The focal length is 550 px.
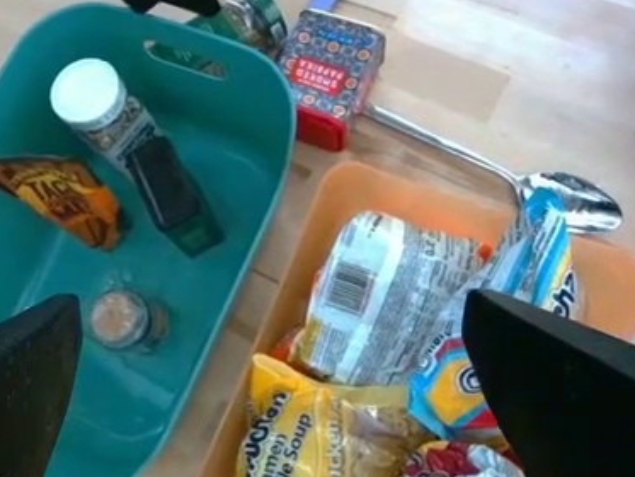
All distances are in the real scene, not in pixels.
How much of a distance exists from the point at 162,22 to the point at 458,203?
21.1 centimetres

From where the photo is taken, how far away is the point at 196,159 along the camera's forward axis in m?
0.421

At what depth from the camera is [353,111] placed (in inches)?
15.40

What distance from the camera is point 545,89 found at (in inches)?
16.85

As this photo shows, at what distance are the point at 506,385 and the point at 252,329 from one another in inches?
11.85

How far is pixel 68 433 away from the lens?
368 millimetres

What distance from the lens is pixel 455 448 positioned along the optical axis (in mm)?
297

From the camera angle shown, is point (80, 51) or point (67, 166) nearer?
point (67, 166)

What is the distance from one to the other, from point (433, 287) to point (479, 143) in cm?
13.0

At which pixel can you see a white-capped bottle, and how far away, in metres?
[92,104], 0.316 metres

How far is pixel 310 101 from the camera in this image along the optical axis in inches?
15.16

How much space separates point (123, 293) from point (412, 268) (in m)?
0.179

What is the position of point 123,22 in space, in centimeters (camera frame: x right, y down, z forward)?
(-12.1, -13.5, 33.0)

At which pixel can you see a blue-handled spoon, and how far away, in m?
(492, 164), 0.412 m

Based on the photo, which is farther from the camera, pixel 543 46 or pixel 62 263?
pixel 543 46

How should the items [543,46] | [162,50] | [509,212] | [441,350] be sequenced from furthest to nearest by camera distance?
[543,46], [509,212], [162,50], [441,350]

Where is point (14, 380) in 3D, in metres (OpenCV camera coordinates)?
(-0.043, 0.021, 0.074)

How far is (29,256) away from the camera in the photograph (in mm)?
388

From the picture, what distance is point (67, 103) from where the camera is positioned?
12.49 inches
